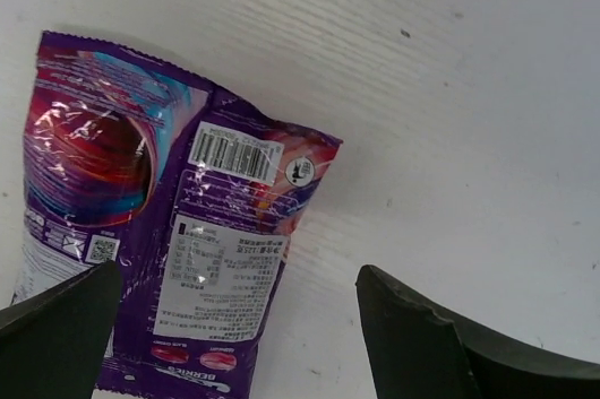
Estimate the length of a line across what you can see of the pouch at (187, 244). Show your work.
Real span ≈ 11.6 cm
Opposite edges: (24, 186), (279, 278)
Apparent span = √((279 − 24)² + (278 − 186)²) = 271 px
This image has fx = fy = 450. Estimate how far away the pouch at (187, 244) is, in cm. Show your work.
Depth = focal length × real span / apparent span = 450 × 11.6 / 271 = 19.3 cm
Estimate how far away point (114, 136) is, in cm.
17.7
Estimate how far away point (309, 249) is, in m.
0.22
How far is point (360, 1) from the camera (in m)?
0.18
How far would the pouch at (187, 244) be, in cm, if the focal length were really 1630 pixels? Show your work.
Depth = focal length × real span / apparent span = 1630 × 11.6 / 271 = 69.8 cm
